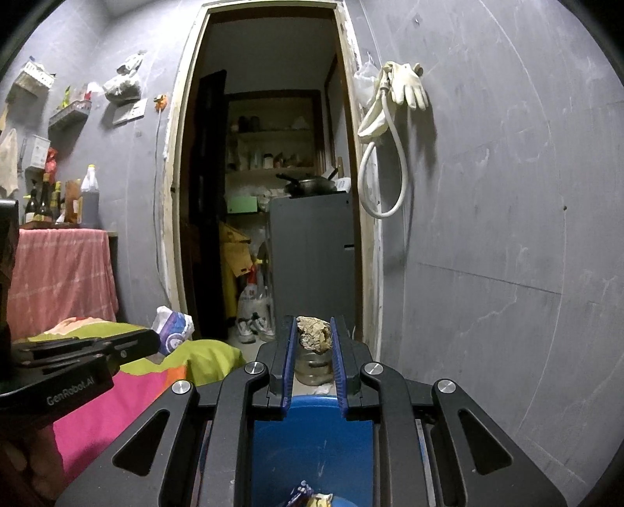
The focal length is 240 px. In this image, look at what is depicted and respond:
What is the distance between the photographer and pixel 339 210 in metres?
1.154

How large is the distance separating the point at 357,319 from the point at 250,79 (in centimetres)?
204.2

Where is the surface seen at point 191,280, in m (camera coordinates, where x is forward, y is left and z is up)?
(0.854, 0.459, -0.081)

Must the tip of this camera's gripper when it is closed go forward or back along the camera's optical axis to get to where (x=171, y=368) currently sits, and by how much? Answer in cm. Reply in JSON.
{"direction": "forward", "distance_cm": 8.7}

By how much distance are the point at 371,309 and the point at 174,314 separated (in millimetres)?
757

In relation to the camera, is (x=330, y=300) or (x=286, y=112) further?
(x=286, y=112)

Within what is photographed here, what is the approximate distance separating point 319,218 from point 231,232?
78.4cm

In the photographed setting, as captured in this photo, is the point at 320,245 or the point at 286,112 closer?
the point at 320,245

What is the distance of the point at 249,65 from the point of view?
139.1 cm

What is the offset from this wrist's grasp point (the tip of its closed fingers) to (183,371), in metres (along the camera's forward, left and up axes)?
(0.082, 0.135, -0.082)

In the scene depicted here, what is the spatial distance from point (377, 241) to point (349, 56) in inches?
31.65

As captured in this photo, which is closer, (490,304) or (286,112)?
(490,304)

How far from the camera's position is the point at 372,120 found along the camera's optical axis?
0.644 meters

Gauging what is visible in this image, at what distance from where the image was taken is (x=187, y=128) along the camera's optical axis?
766 millimetres

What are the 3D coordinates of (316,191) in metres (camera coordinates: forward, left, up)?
(1.319, -0.040, 0.386)

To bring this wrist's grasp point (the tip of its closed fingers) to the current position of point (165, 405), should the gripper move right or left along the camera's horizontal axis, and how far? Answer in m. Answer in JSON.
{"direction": "left", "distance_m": 0.045}

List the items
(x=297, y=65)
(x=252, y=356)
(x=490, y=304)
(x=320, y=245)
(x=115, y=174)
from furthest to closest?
(x=297, y=65) > (x=252, y=356) > (x=320, y=245) > (x=115, y=174) > (x=490, y=304)

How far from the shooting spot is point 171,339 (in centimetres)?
15.2

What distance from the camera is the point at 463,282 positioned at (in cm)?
49.9

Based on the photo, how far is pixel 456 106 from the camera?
42.0 cm

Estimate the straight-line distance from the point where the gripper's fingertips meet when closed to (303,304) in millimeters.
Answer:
1034

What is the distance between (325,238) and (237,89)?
1727mm

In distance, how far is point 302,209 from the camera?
3.656 feet

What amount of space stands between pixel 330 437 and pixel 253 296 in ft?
4.473

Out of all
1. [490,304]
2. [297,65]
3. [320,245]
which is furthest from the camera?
[297,65]

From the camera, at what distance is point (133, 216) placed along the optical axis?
0.675 meters

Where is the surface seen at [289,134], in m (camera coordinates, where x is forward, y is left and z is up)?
(1.934, 0.180, 1.119)
